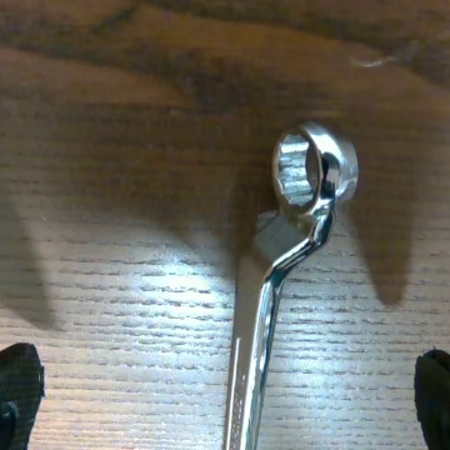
Q: How far laterally do the gripper fingers have to travel to be aligned with the wrench at 264,300 (inches)? Leave out the unit. Use signs: + is left.
A: -0.4
Q: how far ahead along the gripper direction is the wrench at 264,300
(Unit: inches) Leave out the unit.
A: 0.5
